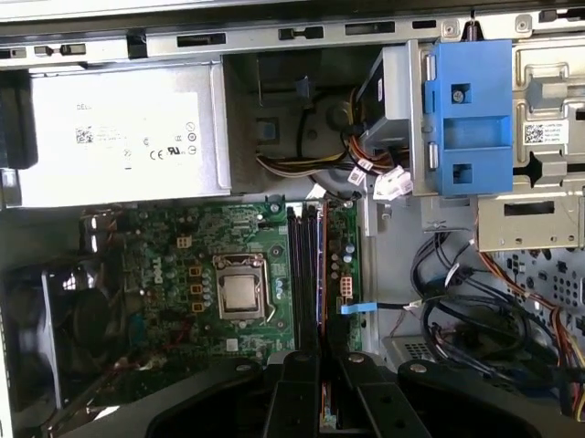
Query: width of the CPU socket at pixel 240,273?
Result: roughly 5.1 cm
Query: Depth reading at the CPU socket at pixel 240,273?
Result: 35.9 cm from the camera.
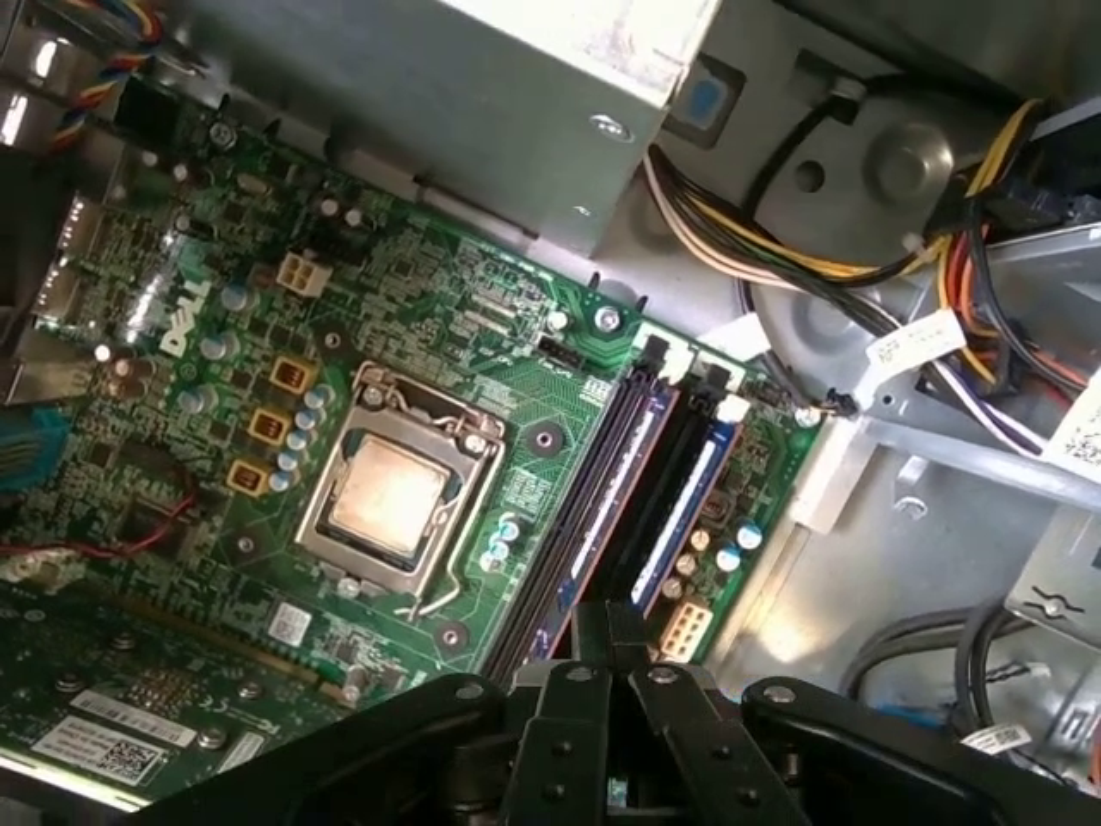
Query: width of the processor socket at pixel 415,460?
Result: roughly 5.1 cm
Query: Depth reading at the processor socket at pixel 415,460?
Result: 21.7 cm from the camera.
